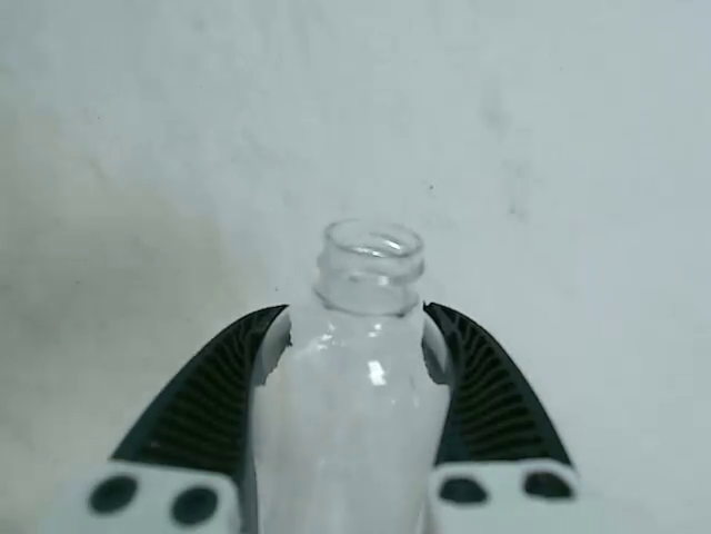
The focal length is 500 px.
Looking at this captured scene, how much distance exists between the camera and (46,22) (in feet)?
0.652

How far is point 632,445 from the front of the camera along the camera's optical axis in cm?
22.3

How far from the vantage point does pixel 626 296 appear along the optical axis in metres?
0.222

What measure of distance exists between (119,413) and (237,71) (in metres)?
0.146

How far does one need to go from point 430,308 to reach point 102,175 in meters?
0.150

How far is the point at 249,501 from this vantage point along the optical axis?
0.082 meters

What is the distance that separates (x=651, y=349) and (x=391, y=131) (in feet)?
0.490

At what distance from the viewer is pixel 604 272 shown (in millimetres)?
221

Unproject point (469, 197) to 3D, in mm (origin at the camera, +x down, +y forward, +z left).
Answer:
(-30, 215, -44)

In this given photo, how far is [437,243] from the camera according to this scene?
0.701ft

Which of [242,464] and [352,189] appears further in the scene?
[352,189]

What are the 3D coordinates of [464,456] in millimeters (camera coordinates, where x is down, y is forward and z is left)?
(32, 84, -16)

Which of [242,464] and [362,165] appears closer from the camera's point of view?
[242,464]

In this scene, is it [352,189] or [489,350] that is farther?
[352,189]

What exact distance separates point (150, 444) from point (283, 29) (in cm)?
17.7

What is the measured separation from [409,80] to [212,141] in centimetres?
8.5

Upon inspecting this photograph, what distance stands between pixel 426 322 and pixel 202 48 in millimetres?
152

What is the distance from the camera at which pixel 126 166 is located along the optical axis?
0.202m

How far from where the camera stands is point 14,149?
19.9 cm

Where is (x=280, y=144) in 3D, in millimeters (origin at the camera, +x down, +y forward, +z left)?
(-51, 207, 36)

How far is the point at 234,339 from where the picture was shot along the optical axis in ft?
0.378
